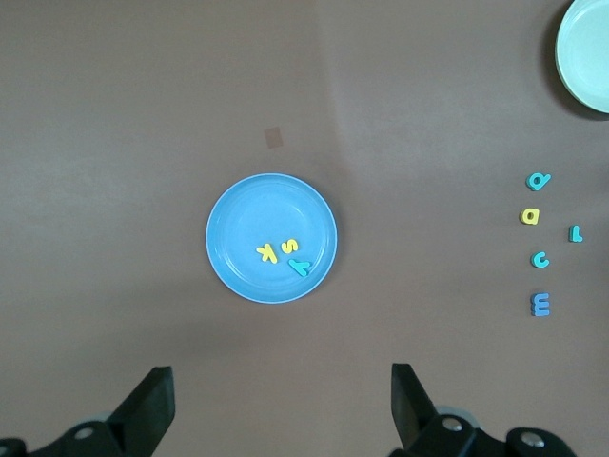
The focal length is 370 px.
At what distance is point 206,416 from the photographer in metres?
0.606

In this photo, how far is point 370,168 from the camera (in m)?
0.569

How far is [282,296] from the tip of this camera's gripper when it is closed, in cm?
41.1

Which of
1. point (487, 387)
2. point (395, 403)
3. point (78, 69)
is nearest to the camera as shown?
point (395, 403)

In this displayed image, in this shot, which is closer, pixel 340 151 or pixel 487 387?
pixel 340 151

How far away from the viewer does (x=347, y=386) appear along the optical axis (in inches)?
23.69

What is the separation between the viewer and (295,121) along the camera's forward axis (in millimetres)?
562

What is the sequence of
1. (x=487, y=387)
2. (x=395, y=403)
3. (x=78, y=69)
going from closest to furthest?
(x=395, y=403) < (x=78, y=69) < (x=487, y=387)

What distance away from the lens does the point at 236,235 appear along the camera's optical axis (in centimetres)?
57.1

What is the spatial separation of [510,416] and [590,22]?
2.049 feet

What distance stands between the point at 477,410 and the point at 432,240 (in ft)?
0.975

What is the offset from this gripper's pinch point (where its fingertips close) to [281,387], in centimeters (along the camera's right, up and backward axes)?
(-3.3, -19.0, -43.7)

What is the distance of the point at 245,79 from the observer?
1.822ft

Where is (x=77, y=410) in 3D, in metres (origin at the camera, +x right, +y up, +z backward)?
(-0.380, -0.294, -0.604)

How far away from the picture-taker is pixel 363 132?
564 millimetres

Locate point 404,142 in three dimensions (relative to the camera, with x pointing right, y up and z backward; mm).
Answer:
(150, 139, -566)

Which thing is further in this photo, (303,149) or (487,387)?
(487,387)

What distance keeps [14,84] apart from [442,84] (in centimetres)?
64.8

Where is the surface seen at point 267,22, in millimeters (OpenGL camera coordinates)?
(-59, 314, -548)

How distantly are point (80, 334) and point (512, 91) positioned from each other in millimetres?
781

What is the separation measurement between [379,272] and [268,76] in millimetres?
346

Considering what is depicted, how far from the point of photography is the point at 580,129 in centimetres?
56.5

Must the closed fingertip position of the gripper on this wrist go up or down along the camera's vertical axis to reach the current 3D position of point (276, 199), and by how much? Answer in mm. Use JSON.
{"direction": "up", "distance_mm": 113}

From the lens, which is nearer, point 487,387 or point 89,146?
point 89,146

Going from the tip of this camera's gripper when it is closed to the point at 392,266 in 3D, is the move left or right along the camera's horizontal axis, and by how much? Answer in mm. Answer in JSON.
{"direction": "right", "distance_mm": 145}

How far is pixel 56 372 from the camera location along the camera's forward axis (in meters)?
0.597

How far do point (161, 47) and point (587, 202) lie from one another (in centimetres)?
70.1
